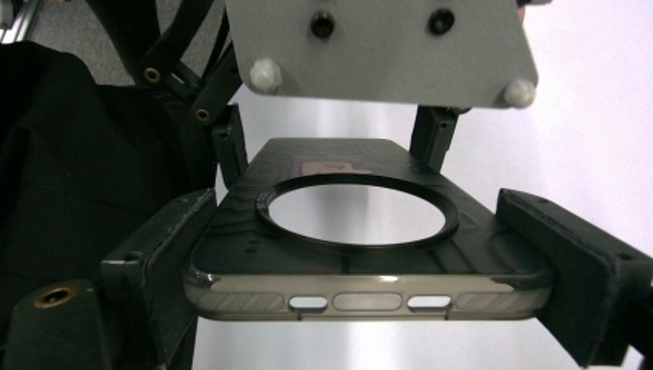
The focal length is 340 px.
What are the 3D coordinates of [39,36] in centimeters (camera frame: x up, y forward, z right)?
(46.5, 104.4, -89.9)

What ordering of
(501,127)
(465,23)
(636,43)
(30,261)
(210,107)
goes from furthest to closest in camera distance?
(636,43) → (501,127) → (30,261) → (210,107) → (465,23)

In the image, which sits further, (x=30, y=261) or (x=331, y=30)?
(x=30, y=261)

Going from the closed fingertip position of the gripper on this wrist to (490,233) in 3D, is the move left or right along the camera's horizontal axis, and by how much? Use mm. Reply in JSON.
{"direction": "right", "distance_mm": 33}

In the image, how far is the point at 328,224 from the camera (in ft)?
0.779

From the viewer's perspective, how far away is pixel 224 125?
0.139 m

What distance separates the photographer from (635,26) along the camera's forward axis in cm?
31.1

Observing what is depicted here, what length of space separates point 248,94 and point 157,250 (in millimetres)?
224

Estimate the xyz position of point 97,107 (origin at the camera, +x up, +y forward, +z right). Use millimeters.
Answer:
(63, 271, -186)

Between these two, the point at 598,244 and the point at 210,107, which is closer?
the point at 598,244

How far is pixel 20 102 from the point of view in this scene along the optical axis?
253mm

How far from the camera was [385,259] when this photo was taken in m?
0.071

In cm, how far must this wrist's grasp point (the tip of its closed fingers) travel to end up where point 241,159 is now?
6.5

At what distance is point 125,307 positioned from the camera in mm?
60

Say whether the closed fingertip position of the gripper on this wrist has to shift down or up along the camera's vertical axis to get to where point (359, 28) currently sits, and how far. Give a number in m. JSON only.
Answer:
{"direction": "up", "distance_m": 0.049}

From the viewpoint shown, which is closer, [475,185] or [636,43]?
[475,185]

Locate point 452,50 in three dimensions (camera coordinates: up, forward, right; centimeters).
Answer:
(3.8, 9.3, 3.5)

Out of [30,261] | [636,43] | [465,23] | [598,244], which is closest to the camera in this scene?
[598,244]

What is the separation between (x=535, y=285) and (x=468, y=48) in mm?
64

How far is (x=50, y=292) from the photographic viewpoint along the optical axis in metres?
0.058

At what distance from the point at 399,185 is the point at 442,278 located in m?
0.062

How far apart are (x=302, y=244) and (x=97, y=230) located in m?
0.225

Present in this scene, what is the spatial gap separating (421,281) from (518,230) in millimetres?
36

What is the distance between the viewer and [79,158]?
240 millimetres

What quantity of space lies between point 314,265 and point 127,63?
0.532m

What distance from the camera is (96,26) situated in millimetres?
1064

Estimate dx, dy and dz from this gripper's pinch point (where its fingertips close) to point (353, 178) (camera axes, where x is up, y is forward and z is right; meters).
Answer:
(0.009, 0.019, 0.002)
